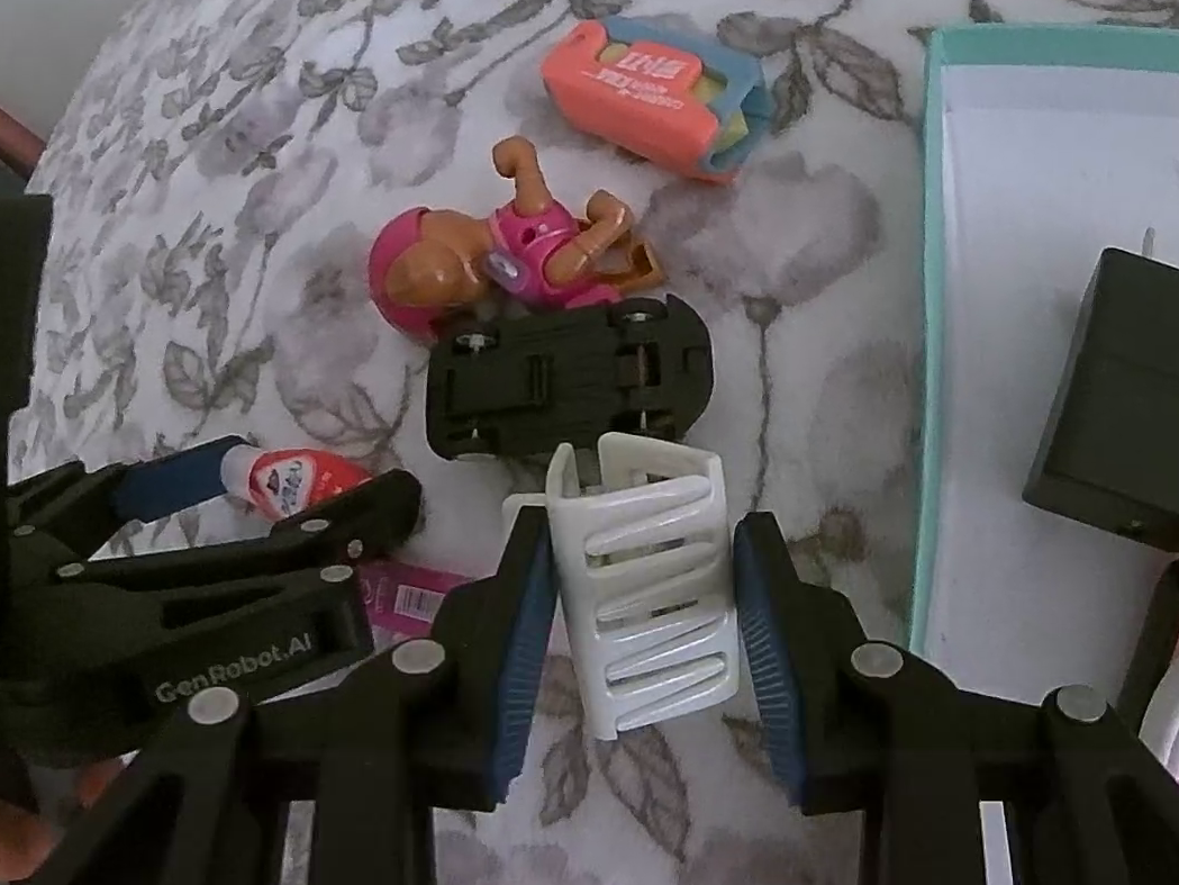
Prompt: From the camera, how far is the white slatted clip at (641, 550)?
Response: 106 mm

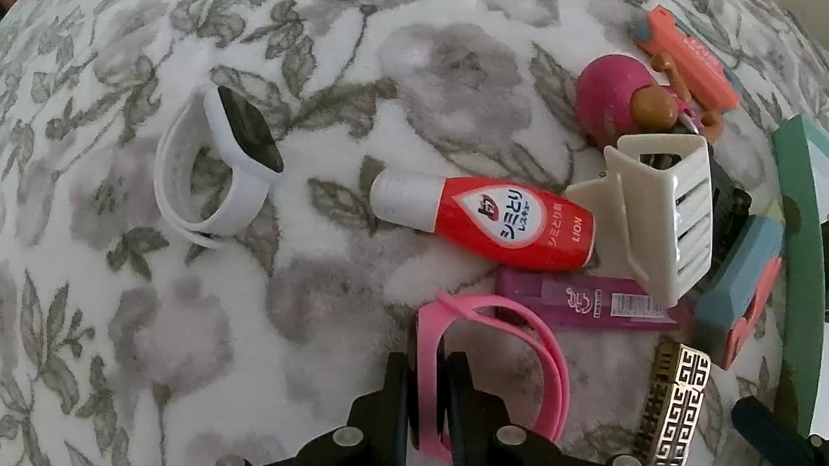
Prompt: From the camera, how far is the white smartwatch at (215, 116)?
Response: 107 mm

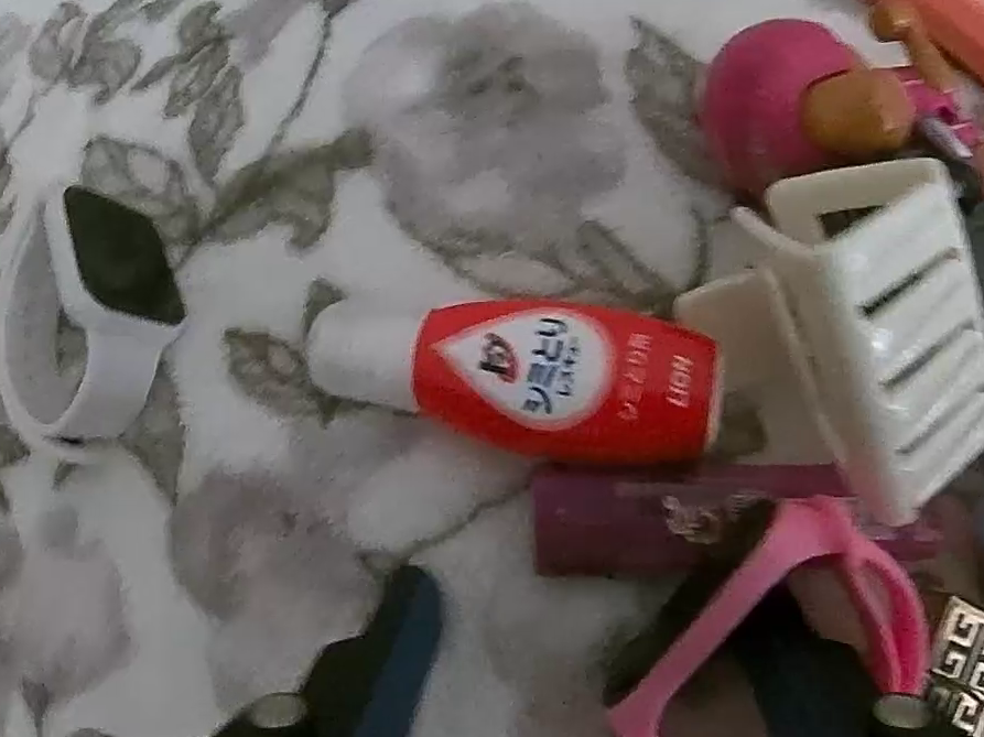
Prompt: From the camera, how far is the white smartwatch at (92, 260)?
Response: 107 mm

